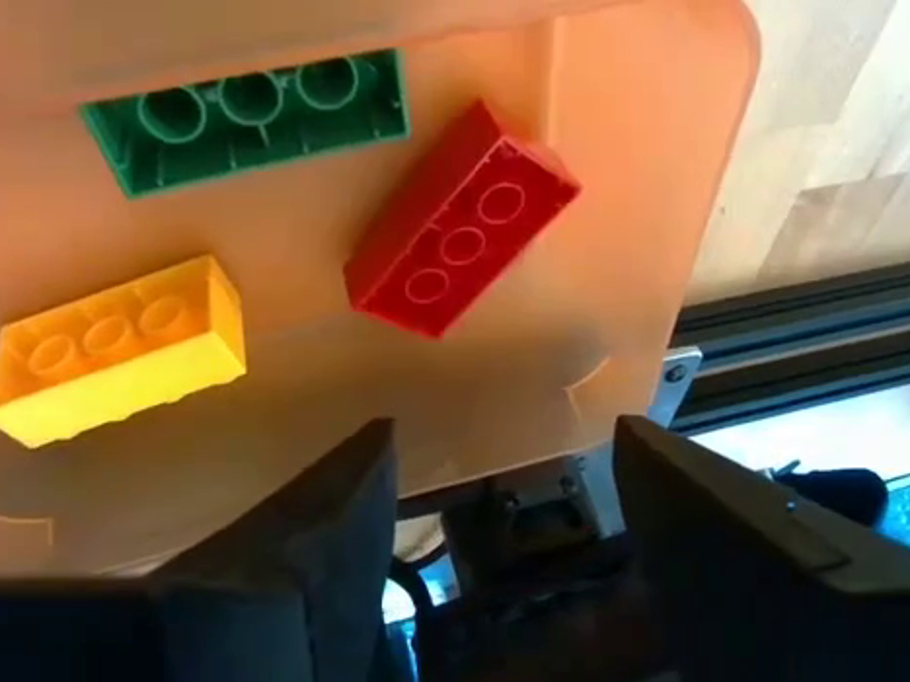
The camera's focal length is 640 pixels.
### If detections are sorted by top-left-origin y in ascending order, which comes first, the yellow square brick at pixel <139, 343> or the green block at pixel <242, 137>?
The green block.

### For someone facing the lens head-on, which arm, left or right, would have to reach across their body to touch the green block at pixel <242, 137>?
Left.

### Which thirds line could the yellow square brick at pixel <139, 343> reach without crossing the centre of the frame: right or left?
Left.

